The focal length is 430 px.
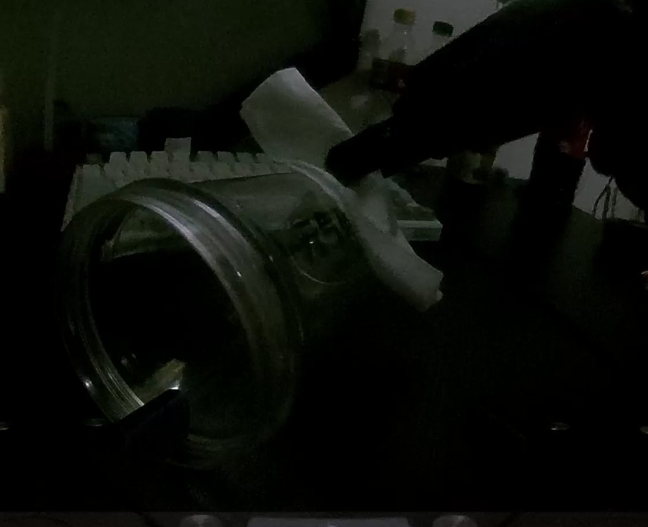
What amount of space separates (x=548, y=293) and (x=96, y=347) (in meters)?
0.389

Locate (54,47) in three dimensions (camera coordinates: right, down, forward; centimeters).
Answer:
(-33.2, -27.1, 41.8)

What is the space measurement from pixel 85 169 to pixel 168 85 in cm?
23.7

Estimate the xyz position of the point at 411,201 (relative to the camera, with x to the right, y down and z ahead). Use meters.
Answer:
(0.086, -0.062, 0.427)

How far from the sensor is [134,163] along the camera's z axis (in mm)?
356

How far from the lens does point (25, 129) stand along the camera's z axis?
0.440 m

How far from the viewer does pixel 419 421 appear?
0.209 m

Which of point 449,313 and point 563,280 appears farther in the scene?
point 563,280

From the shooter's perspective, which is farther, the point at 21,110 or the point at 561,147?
the point at 561,147

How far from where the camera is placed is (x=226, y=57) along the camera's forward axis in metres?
0.530

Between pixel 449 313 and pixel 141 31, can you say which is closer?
pixel 449 313

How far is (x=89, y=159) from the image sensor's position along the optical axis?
34.7 centimetres

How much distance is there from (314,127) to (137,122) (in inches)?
12.36

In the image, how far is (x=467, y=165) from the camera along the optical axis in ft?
2.367

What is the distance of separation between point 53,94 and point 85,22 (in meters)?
0.097

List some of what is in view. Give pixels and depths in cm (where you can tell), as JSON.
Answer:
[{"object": "crumpled white paper tissue", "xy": [390, 238]}, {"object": "dark desk", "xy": [506, 348], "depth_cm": 28.6}]

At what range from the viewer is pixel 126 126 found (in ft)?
1.341

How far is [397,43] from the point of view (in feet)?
1.968
